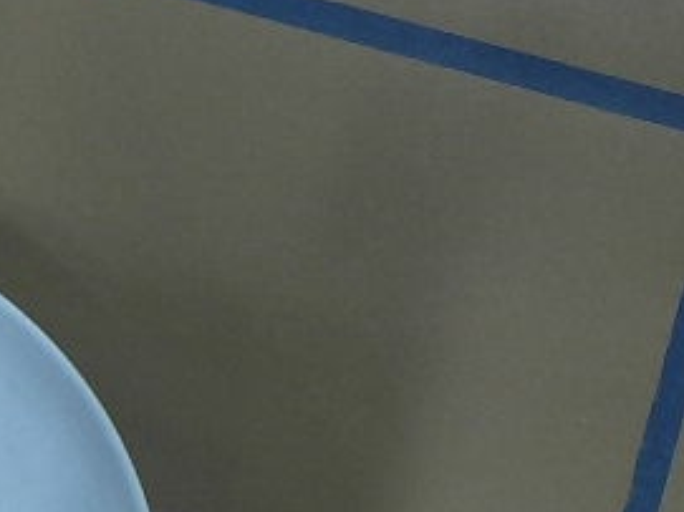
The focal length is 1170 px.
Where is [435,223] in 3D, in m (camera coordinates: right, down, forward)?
(0.027, -0.010, 0.339)

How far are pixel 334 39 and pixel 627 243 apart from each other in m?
0.103

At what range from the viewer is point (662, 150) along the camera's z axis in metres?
0.332

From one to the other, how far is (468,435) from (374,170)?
81mm

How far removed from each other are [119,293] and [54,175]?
3.9cm

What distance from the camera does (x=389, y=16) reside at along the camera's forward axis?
0.344m

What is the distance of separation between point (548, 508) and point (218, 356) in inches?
4.15

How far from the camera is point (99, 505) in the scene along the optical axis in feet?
1.098

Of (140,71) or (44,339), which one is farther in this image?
(140,71)

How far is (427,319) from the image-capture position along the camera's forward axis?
33.7cm

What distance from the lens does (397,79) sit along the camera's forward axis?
1.123 feet

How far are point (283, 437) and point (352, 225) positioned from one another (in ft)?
0.212

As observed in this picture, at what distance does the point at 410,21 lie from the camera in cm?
34.3

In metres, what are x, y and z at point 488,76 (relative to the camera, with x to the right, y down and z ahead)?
(0.042, -0.052, 0.339)

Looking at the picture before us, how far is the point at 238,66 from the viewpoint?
34.8 cm

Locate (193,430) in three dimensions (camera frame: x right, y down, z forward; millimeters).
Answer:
(-43, 51, 343)

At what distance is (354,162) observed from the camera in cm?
34.2

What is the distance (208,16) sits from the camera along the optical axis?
0.350 m

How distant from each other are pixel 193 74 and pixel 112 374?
0.295 feet
